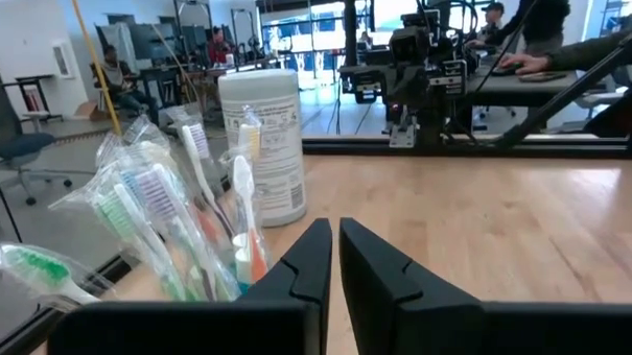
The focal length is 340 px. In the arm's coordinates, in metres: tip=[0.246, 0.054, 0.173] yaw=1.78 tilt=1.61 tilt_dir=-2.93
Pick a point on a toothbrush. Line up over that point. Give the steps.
Toothbrush: pixel (199, 140)
Where the gripper would land: below the picture
Error right in the picture: about -0.093 m
Error up in the picture: about 0.164 m
Picture right, in the arm's axes = (cos(yaw), sin(yaw)) = (cos(1.78), sin(1.78)) = (-0.208, 0.978)
Picture up, in the arm's axes = (-sin(yaw), cos(yaw)) = (-0.978, -0.208)
Move = error right * picture right + error up * picture up = -0.093 * (-0.208, 0.978) + 0.164 * (-0.978, -0.208) = (-0.141, -0.125) m
Goal = tip + move = (0.246, 0.054) + (-0.141, -0.125) = (0.105, -0.071) m
Length of the move = sqrt((-0.141)^2 + (-0.125)^2) = 0.188 m
Lined up before the move (within 0.02 m)? 0.188 >= 0.02, so no
